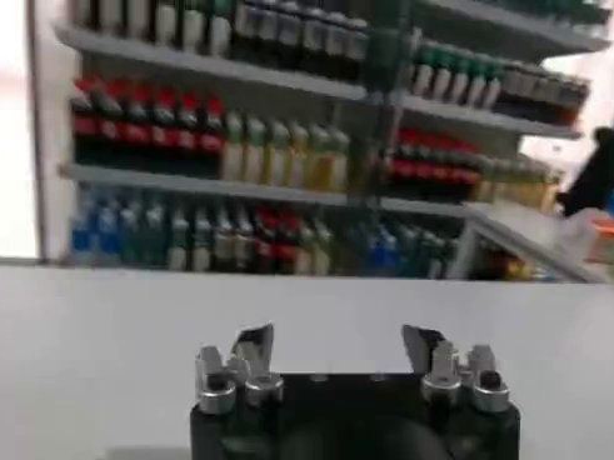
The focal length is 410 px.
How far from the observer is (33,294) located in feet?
1.586

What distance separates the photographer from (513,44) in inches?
64.62

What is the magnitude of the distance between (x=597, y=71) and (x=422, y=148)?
126.8cm

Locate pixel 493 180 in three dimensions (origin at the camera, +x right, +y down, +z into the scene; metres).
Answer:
(0.731, -0.194, 1.600)

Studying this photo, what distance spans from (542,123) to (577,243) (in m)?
0.782

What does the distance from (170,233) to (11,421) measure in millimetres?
1051

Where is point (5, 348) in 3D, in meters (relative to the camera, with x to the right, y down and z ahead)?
(-0.288, 0.113, 0.396)

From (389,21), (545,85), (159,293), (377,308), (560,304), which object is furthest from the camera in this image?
(545,85)

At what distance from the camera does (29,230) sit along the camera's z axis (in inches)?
69.96

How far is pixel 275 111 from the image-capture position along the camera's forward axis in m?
1.589

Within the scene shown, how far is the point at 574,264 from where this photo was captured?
1.009 metres

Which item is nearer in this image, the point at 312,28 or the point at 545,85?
the point at 312,28

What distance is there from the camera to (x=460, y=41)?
65.31 inches

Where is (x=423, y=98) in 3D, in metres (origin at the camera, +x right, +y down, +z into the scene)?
(0.413, -0.468, 1.457)

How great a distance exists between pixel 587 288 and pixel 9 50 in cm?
197.1

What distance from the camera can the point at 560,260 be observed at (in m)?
1.041

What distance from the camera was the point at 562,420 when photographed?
435mm

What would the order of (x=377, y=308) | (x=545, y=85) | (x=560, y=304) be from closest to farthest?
(x=377, y=308)
(x=560, y=304)
(x=545, y=85)

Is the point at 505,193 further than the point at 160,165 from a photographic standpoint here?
Yes

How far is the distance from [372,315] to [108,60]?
131.1 centimetres

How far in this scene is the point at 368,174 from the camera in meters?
1.340

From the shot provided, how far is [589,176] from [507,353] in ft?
3.982

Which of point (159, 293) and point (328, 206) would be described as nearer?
point (159, 293)
